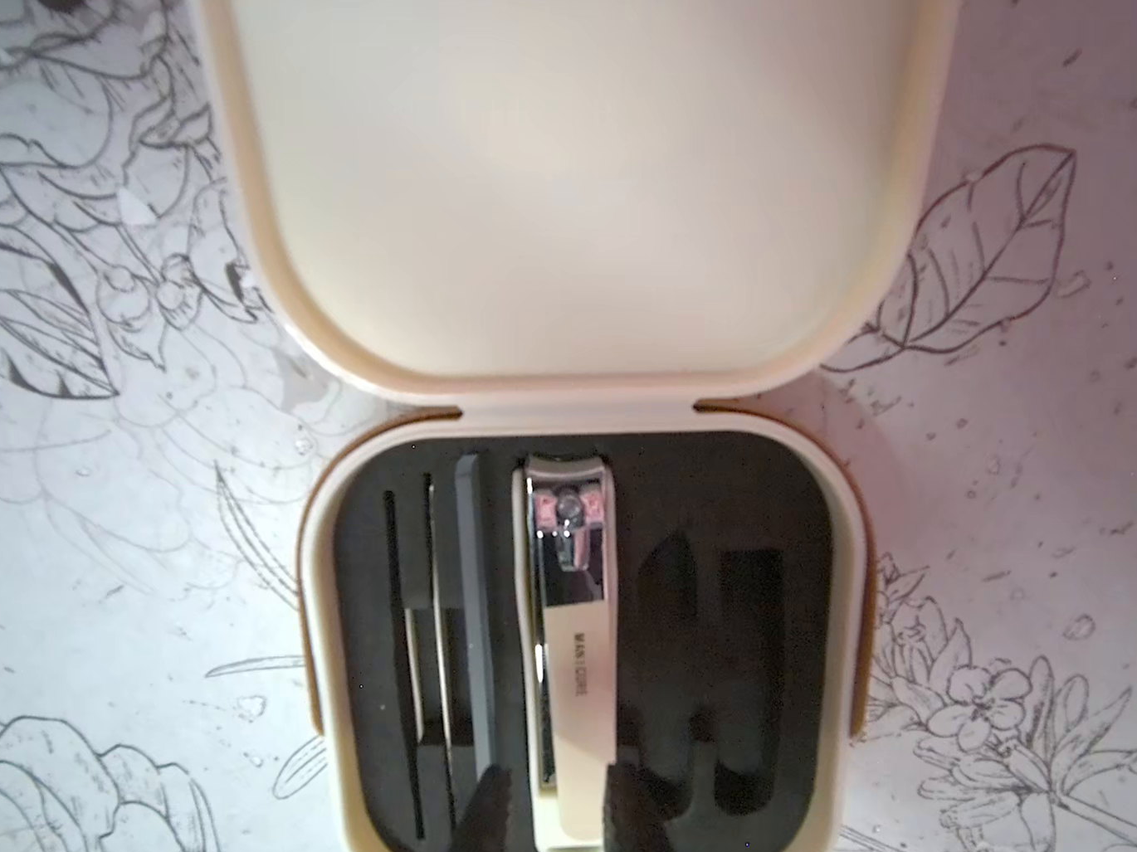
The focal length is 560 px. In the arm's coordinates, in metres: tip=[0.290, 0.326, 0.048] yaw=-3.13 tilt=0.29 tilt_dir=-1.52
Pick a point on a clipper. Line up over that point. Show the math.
Clipper: pixel (563, 630)
Spot straight below the gripper: (564, 728)
Error right in the image: about 0.000 m
Error up in the image: about 0.021 m
Image right, in the arm's axes = (cos(yaw), sin(yaw)) = (cos(-3.13), sin(-3.13)) = (-1.000, -0.012)
Image up, in the arm's axes = (-sin(yaw), cos(yaw)) = (0.012, -1.000)
Move = error right * image right + error up * image up = 0.000 * (-1.000, -0.012) + 0.021 * (0.012, -1.000) = (0.000, -0.021) m
Goal = tip + move = (0.290, 0.326) + (0.000, -0.021) = (0.290, 0.305) m
Length of the move = sqrt(0.000^2 + (-0.021)^2) = 0.021 m
Lined up before moving (within 0.02 m)? 0.021 >= 0.02, so no
